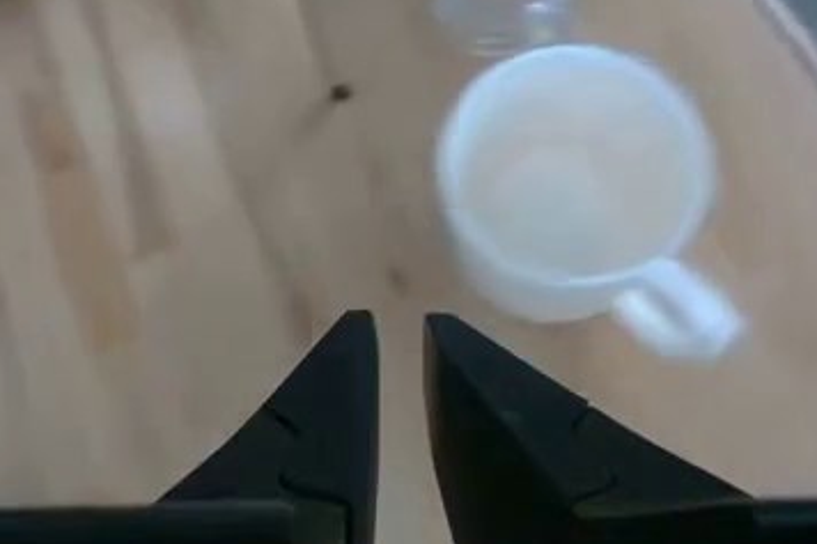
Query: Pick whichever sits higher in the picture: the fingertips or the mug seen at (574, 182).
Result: The mug seen at (574, 182).
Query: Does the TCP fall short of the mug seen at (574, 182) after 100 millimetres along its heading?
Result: Yes.
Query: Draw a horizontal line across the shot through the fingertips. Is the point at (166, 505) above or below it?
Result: Below.
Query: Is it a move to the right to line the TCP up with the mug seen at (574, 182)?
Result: Yes.
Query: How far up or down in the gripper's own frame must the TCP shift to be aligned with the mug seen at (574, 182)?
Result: Down 31 millimetres.
